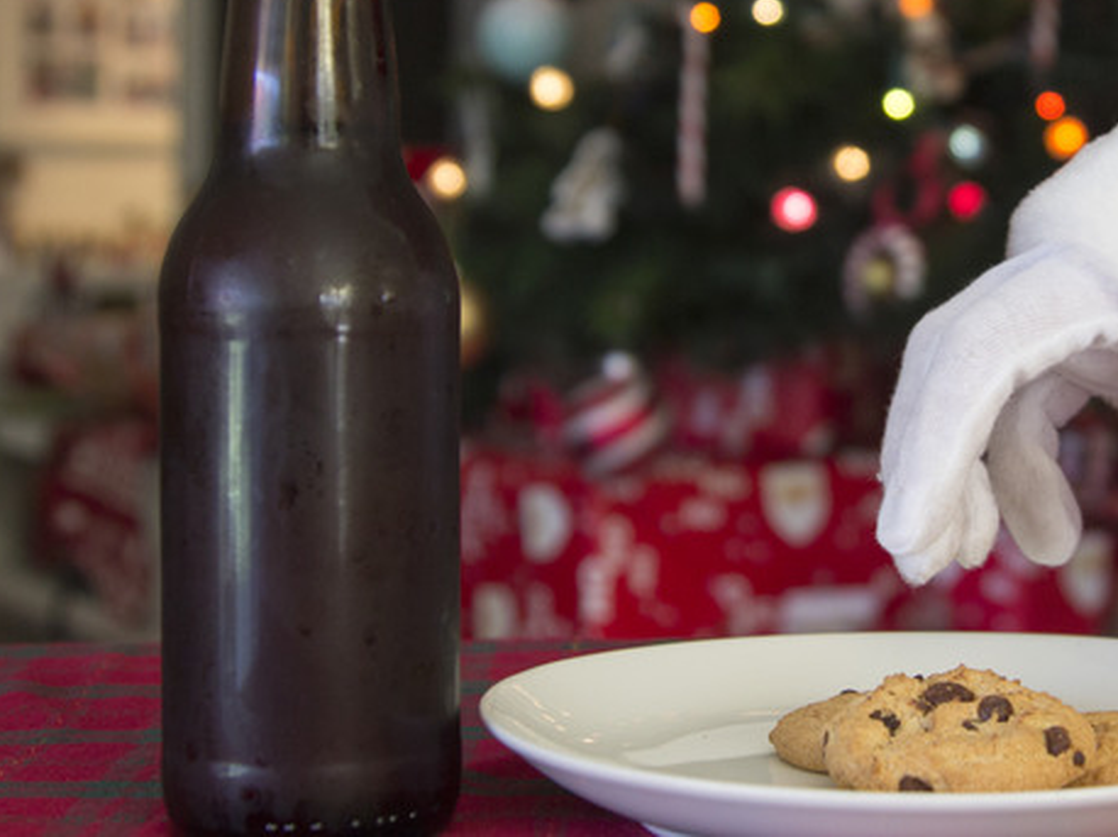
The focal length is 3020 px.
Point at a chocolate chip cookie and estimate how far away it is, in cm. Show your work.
Location: (958, 738)
Edges: (828, 738), (1097, 740)
Size in pixels = √((1097 − 828)² + (740 − 738)²) = 269 px
True size ≈ 5.6 cm
Depth = focal length × true size / size in pixels = 3020 × 5.6 / 269 = 62.9 cm
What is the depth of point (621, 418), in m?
1.450
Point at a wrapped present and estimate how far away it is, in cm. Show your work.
Location: (733, 552)
Edges: (465, 533), (1114, 581)
Size in pixels = √((1114 − 465)² + (581 − 533)²) = 651 px
True size ≈ 30.8 cm
Depth = focal length × true size / size in pixels = 3020 × 30.8 / 651 = 142.9 cm
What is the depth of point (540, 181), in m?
1.434
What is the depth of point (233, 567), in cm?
61.9
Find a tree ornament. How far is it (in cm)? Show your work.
Location: (694, 111)
Edges: (689, 206), (696, 3)
Size in pixels = √((696 − 689)² + (206 − 3)²) = 203 px
True size ≈ 9.4 cm
Depth = focal length × true size / size in pixels = 3020 × 9.4 / 203 = 139.8 cm
